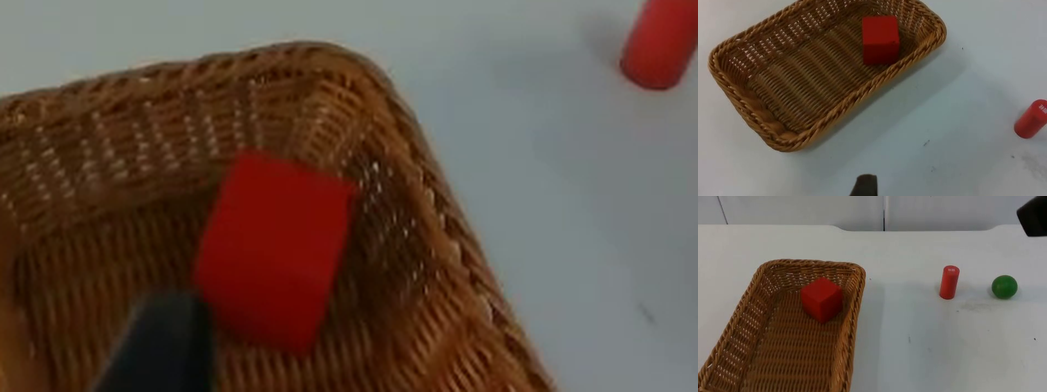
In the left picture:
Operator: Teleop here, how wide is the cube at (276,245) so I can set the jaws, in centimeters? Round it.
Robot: Approx. 5 cm
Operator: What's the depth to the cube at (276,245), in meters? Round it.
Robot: Approx. 0.48 m
